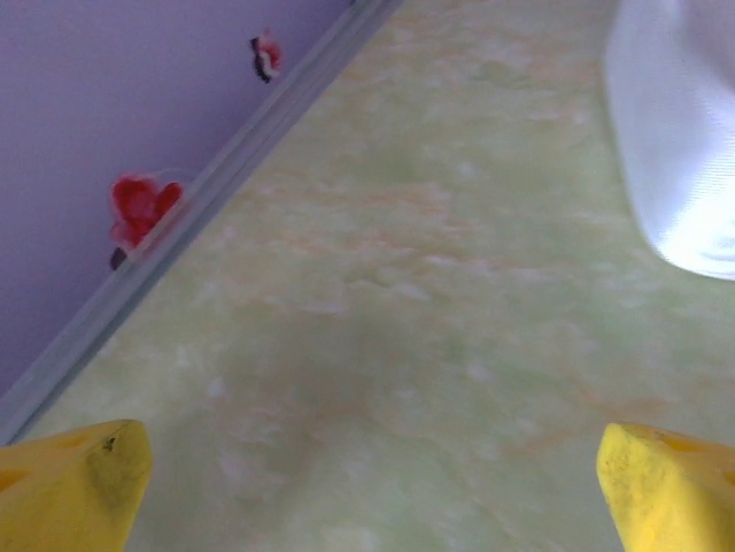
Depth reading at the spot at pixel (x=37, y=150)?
260 millimetres

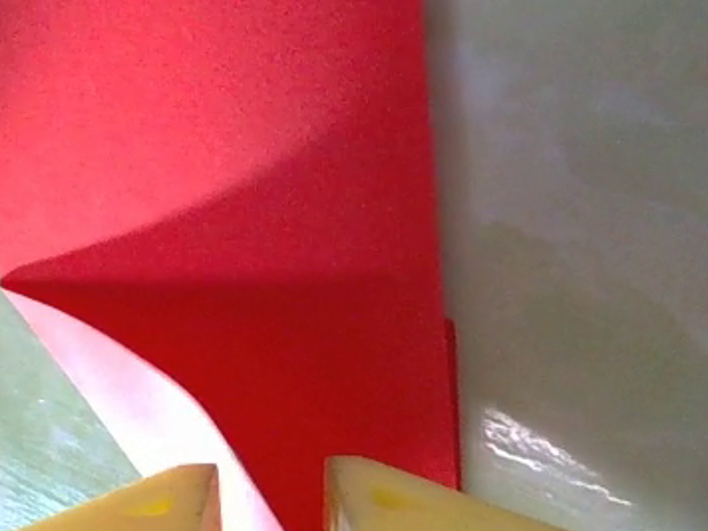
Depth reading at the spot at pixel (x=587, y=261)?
102 millimetres

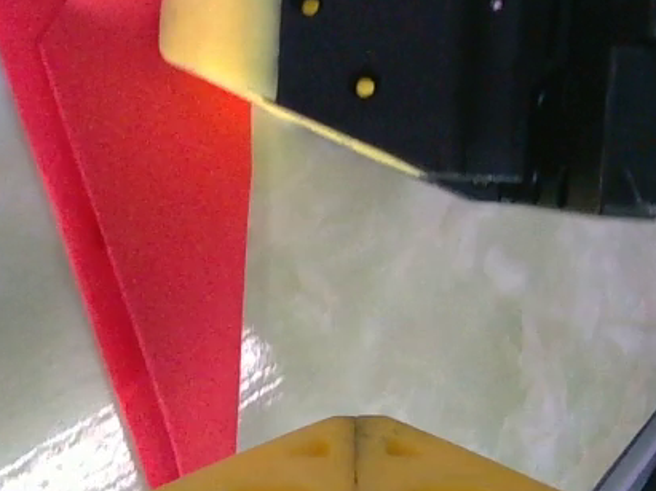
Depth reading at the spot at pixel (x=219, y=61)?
116 millimetres

